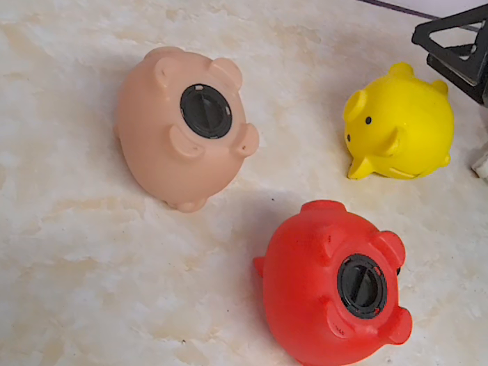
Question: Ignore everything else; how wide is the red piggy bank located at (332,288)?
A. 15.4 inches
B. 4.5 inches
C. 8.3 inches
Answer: B

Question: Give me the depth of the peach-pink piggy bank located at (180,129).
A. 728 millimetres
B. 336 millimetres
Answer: B

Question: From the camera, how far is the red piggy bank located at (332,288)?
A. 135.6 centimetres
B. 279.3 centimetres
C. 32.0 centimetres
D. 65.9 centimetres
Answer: C

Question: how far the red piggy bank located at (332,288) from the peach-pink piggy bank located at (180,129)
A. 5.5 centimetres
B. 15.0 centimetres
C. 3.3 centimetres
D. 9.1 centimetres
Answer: B

